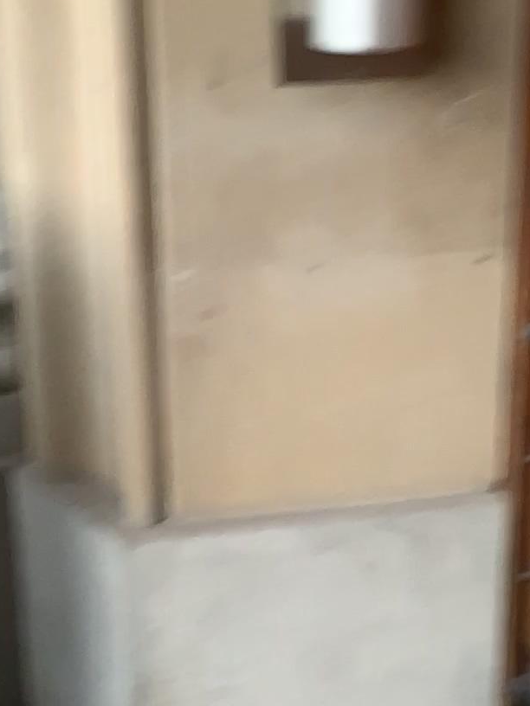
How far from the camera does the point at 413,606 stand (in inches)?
82.8

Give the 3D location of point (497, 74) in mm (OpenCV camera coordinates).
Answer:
(310, -370, 1804)

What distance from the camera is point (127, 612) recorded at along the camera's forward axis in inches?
79.7

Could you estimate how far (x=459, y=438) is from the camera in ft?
6.65

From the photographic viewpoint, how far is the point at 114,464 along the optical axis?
2.00m

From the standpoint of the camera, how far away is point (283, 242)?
1864 millimetres

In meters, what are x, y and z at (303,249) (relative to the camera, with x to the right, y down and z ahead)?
(0.05, -0.14, 1.87)

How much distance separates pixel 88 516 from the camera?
6.78 ft

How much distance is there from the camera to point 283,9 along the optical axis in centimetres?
169

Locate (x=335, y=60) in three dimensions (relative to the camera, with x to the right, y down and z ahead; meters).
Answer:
(0.09, -0.38, 1.75)

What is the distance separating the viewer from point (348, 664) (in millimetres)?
2125

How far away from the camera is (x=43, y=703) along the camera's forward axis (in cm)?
228
